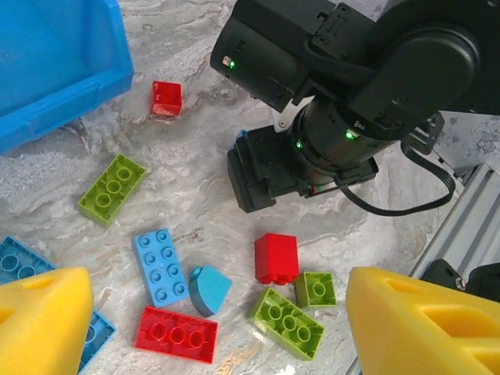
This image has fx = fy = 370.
(1) If tape were laid horizontally from the left edge of the picture, which would it reach only using more tape, the lime green lego @ 276,315 or the red block @ 169,332?
A. the red block B. the lime green lego
Solution: B
(2) Claim one: the red block @ 169,332 sits left of the lime green brick @ 315,292. Claim two: the red block @ 169,332 sits right of the lime green brick @ 315,292. Which claim is false, the first claim or the second claim?
A. the second claim B. the first claim
Solution: A
(3) If I tell the robot to shift its gripper rightward in the camera frame, will that help it reach the lime green brick @ 315,292?
A. no B. yes
Solution: B
